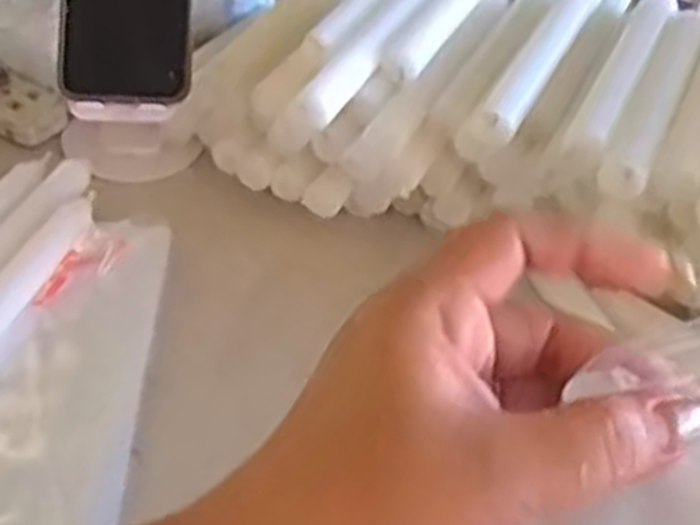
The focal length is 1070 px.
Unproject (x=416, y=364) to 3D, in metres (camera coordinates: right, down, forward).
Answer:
(0.014, 0.023, 0.253)

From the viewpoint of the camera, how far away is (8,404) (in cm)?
50.6

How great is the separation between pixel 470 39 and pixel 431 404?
447 millimetres

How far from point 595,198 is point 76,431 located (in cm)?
29.5

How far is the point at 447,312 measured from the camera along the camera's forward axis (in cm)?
26.6

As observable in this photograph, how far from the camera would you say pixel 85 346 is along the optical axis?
1.798 feet

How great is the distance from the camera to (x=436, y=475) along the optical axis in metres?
0.243

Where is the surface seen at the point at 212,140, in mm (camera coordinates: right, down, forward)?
(-91, -79, 677)

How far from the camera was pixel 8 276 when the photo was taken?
1.858 feet

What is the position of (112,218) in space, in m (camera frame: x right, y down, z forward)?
(-0.141, -0.026, 0.614)

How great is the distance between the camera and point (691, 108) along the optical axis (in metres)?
0.581

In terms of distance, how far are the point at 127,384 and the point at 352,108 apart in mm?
202

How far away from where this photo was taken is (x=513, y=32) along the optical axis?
677 mm

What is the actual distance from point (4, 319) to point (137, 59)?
18.4cm

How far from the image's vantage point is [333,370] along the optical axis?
26.5 centimetres

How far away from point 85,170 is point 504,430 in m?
0.468

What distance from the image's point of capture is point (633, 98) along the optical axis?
583 mm

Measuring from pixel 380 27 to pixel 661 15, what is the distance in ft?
0.565
